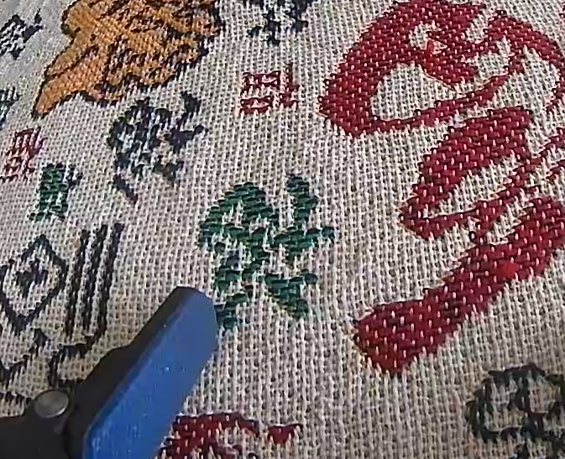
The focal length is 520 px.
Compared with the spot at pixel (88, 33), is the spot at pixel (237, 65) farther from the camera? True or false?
false
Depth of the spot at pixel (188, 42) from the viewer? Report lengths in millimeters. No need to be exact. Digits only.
175
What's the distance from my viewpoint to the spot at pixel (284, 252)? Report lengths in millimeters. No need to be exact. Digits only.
128
